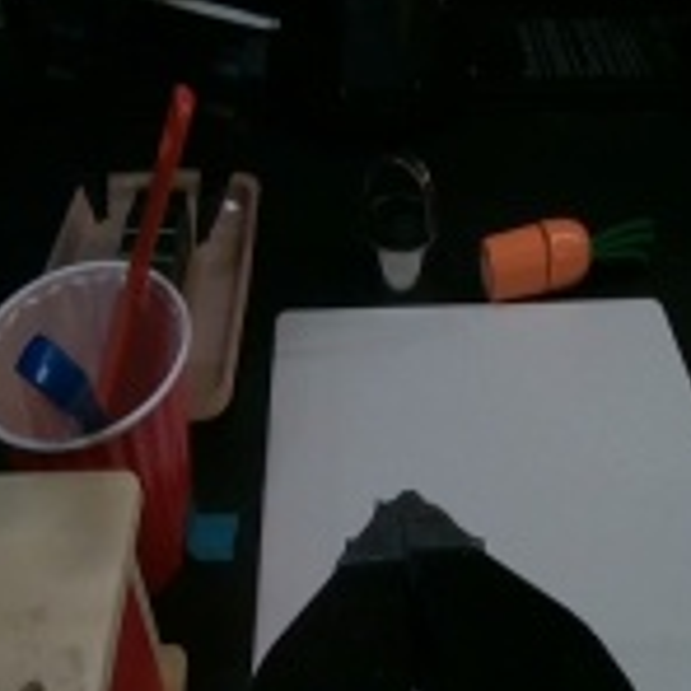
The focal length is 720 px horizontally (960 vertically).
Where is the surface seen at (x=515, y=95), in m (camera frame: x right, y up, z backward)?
(0.162, 0.177, -0.686)

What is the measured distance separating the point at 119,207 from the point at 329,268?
0.172 m

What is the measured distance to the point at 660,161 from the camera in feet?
2.030

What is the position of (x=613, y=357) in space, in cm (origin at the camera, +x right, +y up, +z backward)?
(17.6, -0.6, -46.3)

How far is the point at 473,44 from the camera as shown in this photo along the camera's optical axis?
0.772 meters

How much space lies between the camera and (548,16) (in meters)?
0.814

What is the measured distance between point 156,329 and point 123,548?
4.50 inches

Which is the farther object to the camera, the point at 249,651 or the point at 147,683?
the point at 249,651

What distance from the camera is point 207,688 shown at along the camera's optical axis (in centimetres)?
33.5

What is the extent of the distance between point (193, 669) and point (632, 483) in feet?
0.817

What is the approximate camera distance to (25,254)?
566 mm

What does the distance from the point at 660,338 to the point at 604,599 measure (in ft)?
0.578

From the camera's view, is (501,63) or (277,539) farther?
(501,63)

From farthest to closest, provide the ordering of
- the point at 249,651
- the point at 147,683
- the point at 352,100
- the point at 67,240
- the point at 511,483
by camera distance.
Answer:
the point at 352,100 > the point at 67,240 > the point at 511,483 > the point at 249,651 > the point at 147,683

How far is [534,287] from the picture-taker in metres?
0.494

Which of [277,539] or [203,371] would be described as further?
[203,371]

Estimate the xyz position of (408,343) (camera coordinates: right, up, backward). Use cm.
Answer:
(4.2, 0.1, -48.0)

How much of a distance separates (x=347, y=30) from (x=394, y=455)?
0.351 m

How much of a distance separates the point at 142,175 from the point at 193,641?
351 millimetres

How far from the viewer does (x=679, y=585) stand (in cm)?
35.3

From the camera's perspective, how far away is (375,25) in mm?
651

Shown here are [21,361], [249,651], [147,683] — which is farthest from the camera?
[249,651]

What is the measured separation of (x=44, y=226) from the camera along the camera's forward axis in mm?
587
